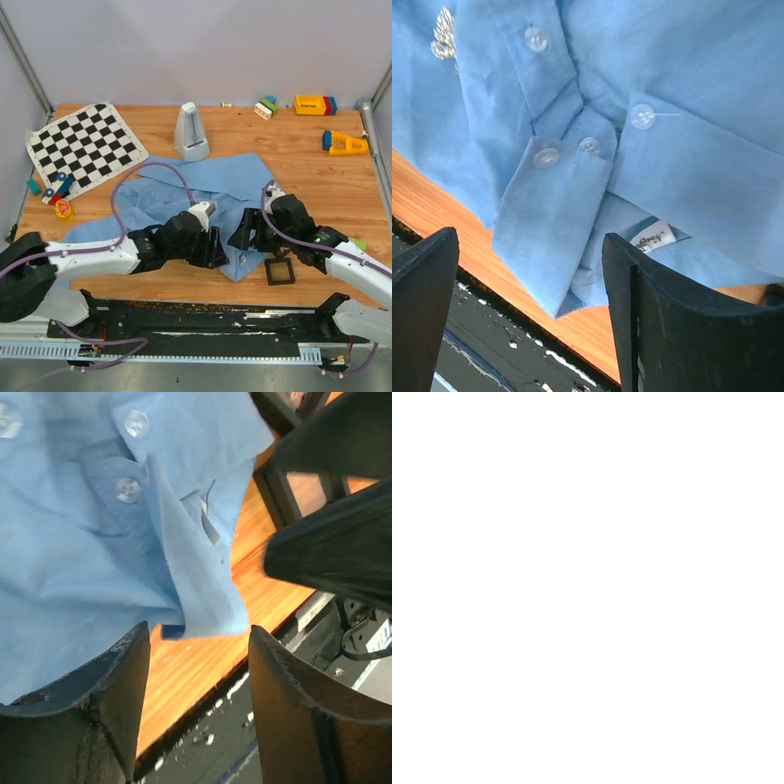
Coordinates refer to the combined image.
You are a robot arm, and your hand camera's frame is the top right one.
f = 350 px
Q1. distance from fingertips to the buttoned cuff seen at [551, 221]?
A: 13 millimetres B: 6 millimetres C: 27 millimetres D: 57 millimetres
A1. C: 27 millimetres

